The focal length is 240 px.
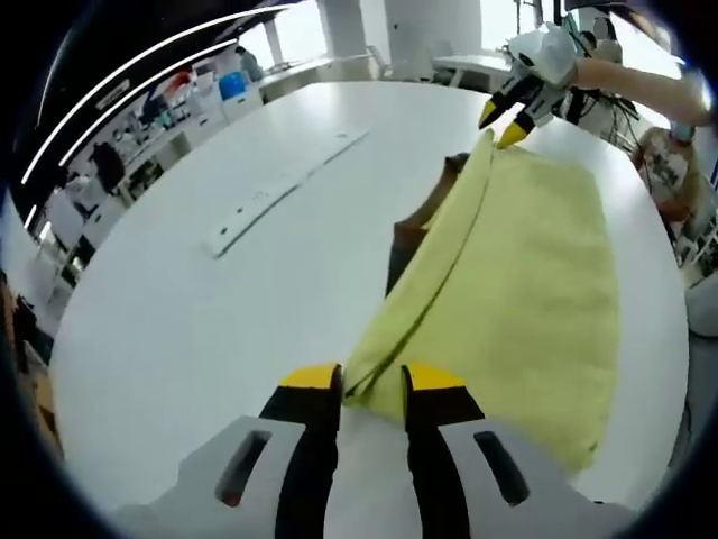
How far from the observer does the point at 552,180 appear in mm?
218

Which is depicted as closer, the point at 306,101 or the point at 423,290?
the point at 423,290

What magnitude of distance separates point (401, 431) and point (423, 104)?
21.66 inches

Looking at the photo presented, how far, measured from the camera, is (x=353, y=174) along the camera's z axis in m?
0.271

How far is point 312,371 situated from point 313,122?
0.478 m

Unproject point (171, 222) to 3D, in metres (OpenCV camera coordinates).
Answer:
(-0.333, -0.070, 0.292)

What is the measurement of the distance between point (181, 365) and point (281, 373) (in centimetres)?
11.0

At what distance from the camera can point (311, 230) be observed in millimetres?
221

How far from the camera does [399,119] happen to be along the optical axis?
14.69 inches

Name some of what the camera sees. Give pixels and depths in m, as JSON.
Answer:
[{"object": "yellow garment", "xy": [527, 281], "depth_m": 0.151}]

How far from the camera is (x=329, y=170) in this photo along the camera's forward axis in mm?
286

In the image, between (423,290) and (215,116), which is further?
(215,116)

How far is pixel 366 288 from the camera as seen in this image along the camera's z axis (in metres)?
0.176

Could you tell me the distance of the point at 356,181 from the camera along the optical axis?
26.1 centimetres

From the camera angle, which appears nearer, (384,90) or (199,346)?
(199,346)

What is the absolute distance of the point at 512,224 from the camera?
185 millimetres

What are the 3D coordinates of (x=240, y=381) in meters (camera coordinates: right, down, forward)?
(-0.094, 0.085, 0.141)

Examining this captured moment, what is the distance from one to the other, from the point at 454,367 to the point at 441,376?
3.4 cm
